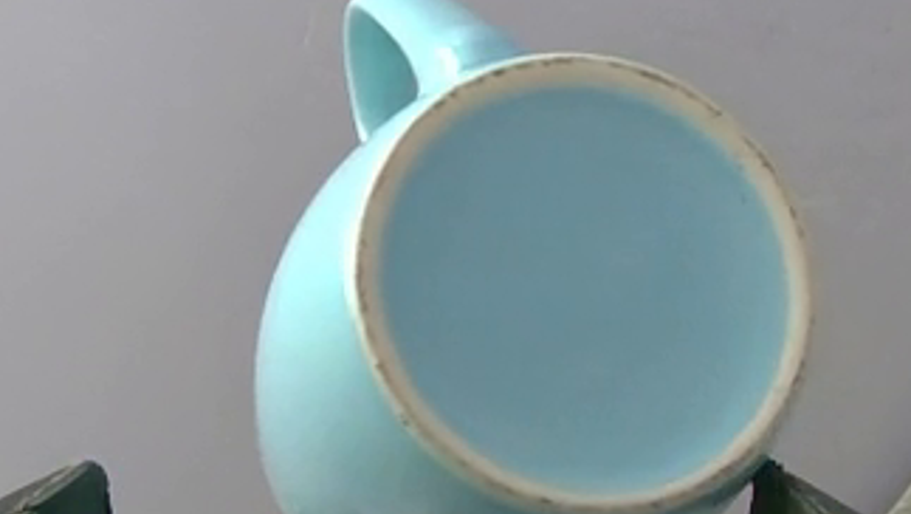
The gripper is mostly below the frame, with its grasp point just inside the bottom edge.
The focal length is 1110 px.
Q1. How far sideways must you move the gripper to be aligned with the light blue cup in cm? Reply in plain English.
A1. 1.4 cm right or so.

Q2. Estimate the camera's range to the light blue cup. In cm, please. Reply in plain English.
A2. Approximately 12.9 cm.

